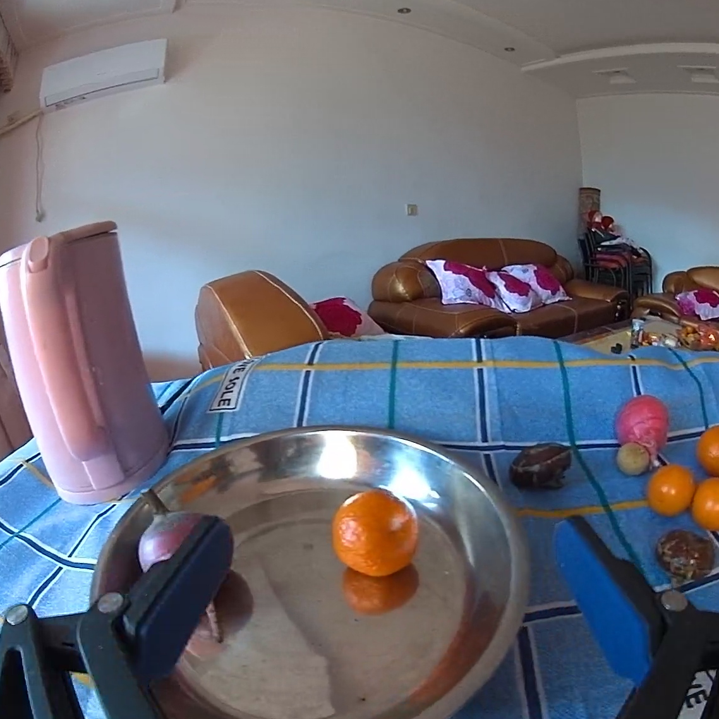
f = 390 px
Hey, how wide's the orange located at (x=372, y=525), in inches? 1.7 in
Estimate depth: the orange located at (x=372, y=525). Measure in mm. 189 mm
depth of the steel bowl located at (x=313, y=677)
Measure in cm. 14.5 cm
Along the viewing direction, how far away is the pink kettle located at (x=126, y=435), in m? 0.275 m
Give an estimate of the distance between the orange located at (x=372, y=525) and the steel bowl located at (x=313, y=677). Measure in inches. 3.3 in
